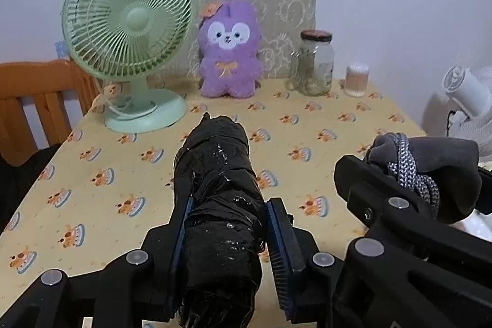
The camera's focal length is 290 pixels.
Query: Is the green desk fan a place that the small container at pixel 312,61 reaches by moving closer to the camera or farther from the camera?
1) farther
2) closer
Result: 2) closer
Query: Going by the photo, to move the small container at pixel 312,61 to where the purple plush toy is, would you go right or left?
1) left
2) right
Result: 1) left
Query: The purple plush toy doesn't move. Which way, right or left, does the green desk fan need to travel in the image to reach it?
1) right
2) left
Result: 1) right
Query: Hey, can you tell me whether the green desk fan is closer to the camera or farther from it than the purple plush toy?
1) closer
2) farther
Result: 1) closer
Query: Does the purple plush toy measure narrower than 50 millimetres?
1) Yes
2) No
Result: 2) No
